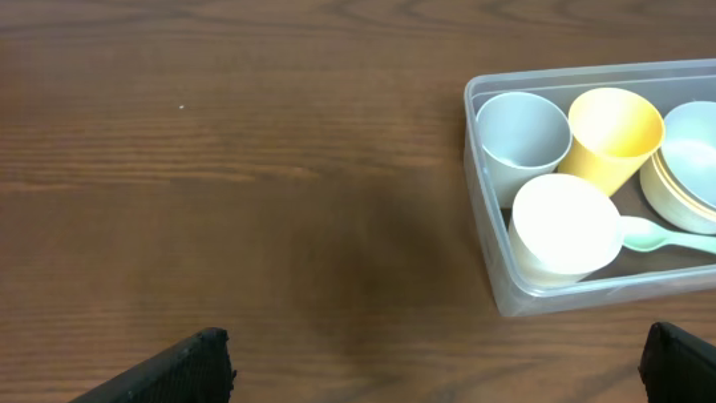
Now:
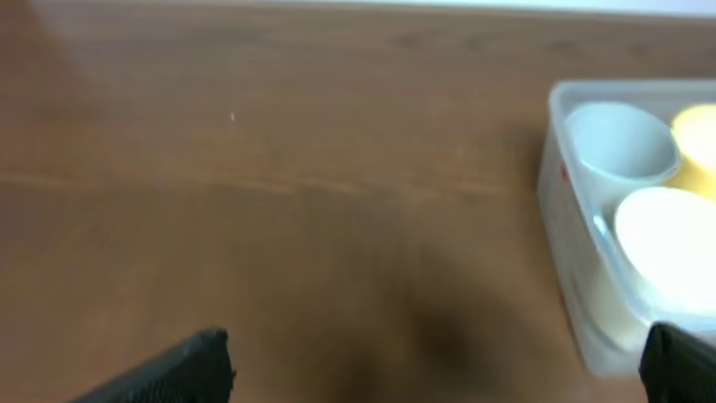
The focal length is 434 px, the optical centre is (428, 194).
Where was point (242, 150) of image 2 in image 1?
[193, 142]
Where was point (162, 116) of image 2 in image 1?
[107, 110]
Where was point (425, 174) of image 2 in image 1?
[366, 153]
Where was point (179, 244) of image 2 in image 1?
[152, 239]
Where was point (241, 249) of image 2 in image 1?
[208, 239]
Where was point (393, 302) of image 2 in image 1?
[346, 274]
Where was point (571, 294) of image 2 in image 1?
[488, 258]
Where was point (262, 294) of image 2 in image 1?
[233, 278]
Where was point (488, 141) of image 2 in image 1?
[421, 114]
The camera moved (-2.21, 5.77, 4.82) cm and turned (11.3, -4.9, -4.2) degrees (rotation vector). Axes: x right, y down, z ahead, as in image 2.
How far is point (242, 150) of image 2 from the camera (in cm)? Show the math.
Match in image 1: (193, 142)
Lens distortion: small
With the camera's turn undone = (193, 142) rotated by (-11.3, 4.9, 4.2) degrees = (242, 213)
Parallax in y = 213 − 150 = 63 px
Pixels from centre = 213 − 194 = 19 px
Depth = (focal length × move down − pixels from centre × move ahead) / parallax = (434 × 5.77 − 19 × 4.82) / 63 = (2504.18 − 91.58) / 63 = 2412.6 / 63 = 38.3 cm
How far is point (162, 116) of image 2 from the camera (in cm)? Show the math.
Match in image 1: (107, 110)
Lens distortion: small
With the camera's turn undone = (107, 110) rotated by (-11.3, 4.9, 4.2) degrees = (171, 179)
Parallax in y = 179 − 116 = 63 px
Pixels from centre = 179 − 194 = -15 px
Depth = (focal length × move down − pixels from centre × move ahead) / parallax = (434 × 5.77 − (-15) × 4.82) / 63 = (2504.18 − (-72.3)) / 63 = 2576.48 / 63 = 40.9 cm
